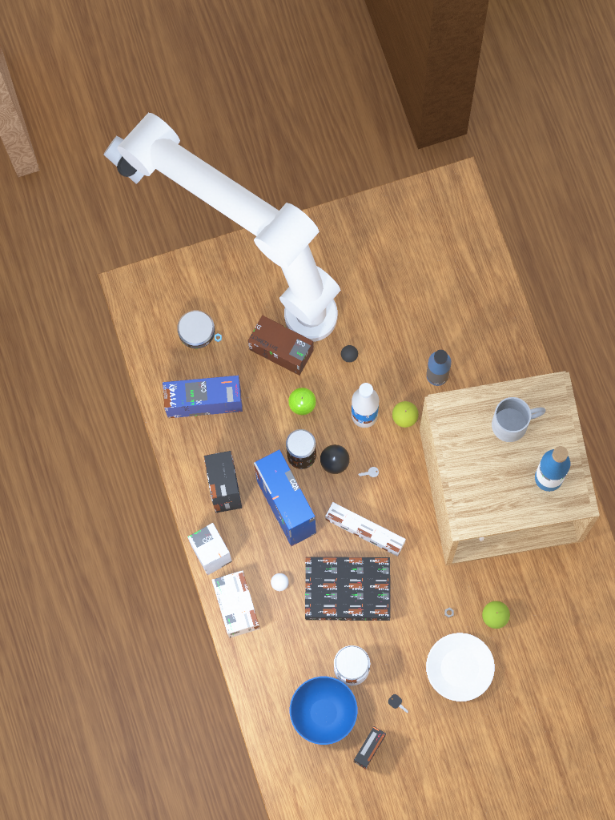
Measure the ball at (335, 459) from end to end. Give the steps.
Actual size ≈ 6.4 cm
Endpoints: (335, 444), (335, 473)
Size in the image = 473 − 444 = 29 px
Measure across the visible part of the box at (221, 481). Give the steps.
Actual size ≈ 5.9 cm
Endpoints: (209, 484), (236, 479)
Size in the image = √((236 − 209)² + (484 − 479)²) = 27 px
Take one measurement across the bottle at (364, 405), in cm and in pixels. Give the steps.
Actual size ≈ 5.8 cm
Endpoints: (351, 405), (378, 405)
Size in the image = 378 − 351 = 27 px
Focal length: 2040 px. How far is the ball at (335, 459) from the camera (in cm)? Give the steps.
Depth = focal length × actual size / size in the image = 2040 × 6.4 / 29 = 450.2 cm
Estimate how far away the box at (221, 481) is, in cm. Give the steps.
Depth = focal length × actual size / size in the image = 2040 × 5.9 / 27 = 445.8 cm
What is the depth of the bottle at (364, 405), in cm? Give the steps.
Depth = focal length × actual size / size in the image = 2040 × 5.8 / 27 = 438.2 cm
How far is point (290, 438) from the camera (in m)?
4.503
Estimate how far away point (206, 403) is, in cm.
455.0
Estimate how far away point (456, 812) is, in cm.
442.3
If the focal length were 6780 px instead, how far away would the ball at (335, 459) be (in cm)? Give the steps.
Depth = focal length × actual size / size in the image = 6780 × 6.4 / 29 = 1496.3 cm
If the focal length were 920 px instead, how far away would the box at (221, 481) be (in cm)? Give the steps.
Depth = focal length × actual size / size in the image = 920 × 5.9 / 27 = 201.0 cm
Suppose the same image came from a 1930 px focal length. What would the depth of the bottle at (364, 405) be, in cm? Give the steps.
Depth = focal length × actual size / size in the image = 1930 × 5.8 / 27 = 414.6 cm
